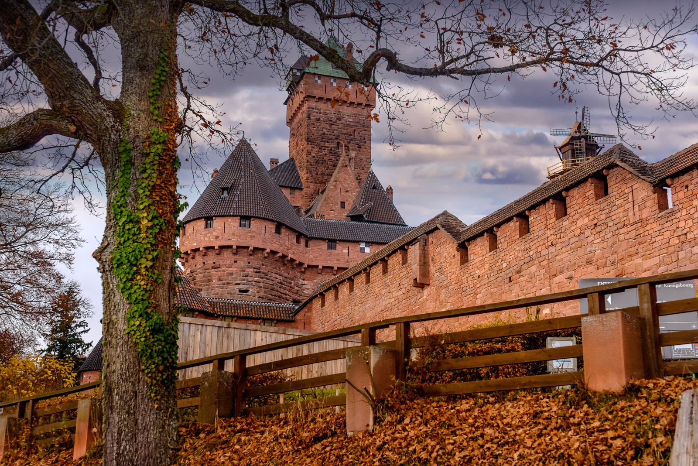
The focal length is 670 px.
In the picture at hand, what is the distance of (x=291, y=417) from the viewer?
6414 mm

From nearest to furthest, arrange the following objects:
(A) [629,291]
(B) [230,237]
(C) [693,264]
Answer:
(A) [629,291]
(C) [693,264]
(B) [230,237]

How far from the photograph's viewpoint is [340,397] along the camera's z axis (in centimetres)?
621

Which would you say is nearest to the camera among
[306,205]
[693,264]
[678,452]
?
[678,452]

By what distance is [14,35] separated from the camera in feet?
22.3

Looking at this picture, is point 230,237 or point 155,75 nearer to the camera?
point 155,75

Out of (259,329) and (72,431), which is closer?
(72,431)

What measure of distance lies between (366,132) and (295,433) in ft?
151

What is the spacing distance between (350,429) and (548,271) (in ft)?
34.0

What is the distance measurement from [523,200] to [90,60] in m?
11.0

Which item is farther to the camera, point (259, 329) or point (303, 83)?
point (303, 83)

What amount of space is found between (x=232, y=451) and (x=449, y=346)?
2.43m

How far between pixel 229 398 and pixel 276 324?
2352cm

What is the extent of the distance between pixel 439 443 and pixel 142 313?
3253 millimetres

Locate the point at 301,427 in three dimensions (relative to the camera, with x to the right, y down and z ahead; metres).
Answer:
(-0.44, 1.79, 6.14)

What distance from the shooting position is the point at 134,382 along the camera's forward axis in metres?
6.39

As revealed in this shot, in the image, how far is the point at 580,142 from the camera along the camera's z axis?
47.2m

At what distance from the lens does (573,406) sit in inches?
181

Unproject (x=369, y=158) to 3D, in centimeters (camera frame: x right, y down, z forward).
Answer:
(156, -565, 5041)

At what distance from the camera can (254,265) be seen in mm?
34062

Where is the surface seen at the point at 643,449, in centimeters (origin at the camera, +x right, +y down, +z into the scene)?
(170, 125, 385)

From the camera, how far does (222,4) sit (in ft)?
26.2

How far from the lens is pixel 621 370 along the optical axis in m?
4.45
